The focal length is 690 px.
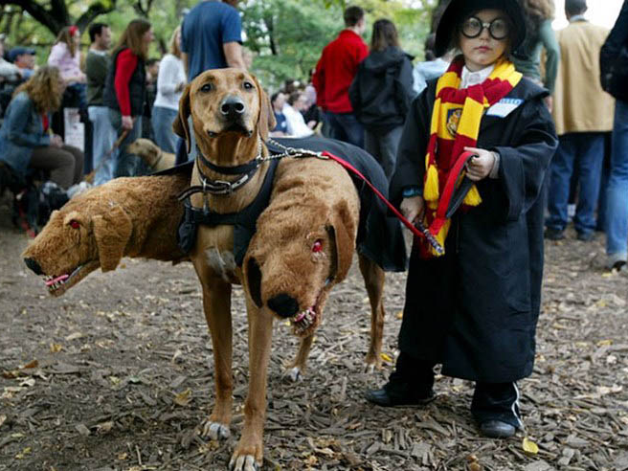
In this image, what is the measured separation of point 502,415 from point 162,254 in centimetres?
186

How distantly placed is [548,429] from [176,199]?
2218 millimetres

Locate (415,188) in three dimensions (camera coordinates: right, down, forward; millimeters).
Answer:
(500, -232, 3385)

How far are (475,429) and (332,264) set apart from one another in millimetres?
1489

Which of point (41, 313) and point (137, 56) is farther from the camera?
point (137, 56)

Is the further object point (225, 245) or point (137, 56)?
point (137, 56)

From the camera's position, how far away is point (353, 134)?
28.4 ft

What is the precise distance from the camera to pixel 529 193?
321 cm

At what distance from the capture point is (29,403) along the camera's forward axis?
3.82 meters

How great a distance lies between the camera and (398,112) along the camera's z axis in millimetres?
7930

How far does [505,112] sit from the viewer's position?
318cm

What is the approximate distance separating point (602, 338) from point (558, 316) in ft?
1.79

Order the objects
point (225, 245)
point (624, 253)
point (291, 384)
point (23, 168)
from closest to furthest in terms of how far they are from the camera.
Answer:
1. point (225, 245)
2. point (291, 384)
3. point (624, 253)
4. point (23, 168)

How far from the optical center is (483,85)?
10.5 ft

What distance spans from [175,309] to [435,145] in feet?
10.2

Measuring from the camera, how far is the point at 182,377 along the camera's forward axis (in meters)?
4.21

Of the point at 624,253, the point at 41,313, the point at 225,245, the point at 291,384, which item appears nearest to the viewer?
the point at 225,245

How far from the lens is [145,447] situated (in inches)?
129

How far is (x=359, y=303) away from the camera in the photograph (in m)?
5.87

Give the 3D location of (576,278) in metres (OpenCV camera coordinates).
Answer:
(2.56, 0.42, 6.76)

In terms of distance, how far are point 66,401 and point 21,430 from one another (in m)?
0.37

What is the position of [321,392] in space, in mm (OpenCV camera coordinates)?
(41, 907, 3973)

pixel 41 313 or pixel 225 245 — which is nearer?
pixel 225 245
